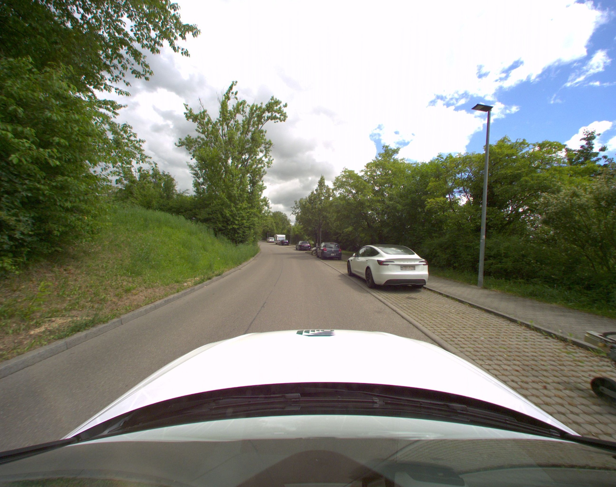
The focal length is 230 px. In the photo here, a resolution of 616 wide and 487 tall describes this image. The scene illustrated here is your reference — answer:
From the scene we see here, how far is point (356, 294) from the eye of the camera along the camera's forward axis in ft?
22.1

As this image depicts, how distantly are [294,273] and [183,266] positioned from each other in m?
4.89

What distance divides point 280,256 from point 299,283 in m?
14.6

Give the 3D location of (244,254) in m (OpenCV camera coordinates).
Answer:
(-4.75, 0.84, 16.14)

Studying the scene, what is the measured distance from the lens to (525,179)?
781cm

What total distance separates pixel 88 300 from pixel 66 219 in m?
1.77

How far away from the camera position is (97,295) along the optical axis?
16.0ft

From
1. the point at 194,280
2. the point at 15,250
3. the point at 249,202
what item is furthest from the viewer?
the point at 249,202

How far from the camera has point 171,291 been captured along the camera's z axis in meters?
6.64

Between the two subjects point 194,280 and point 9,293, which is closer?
point 9,293

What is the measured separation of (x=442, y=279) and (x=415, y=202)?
5.31 m

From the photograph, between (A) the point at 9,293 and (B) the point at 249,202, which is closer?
(A) the point at 9,293

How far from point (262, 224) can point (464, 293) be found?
26.5 metres

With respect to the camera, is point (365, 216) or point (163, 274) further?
point (365, 216)

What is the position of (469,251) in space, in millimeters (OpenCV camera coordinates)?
(6466, 379, 9517)

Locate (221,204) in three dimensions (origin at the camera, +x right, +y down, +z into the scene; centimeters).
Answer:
(-915, -376, 2328)

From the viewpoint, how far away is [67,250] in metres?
5.74

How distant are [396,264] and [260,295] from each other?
4.20 metres

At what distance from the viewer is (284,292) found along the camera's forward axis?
719cm

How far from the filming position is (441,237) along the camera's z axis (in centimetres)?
1152

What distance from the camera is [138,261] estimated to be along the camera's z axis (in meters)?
7.80

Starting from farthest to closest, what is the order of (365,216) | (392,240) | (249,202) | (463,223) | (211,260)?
(249,202), (365,216), (392,240), (463,223), (211,260)

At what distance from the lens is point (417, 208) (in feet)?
46.8
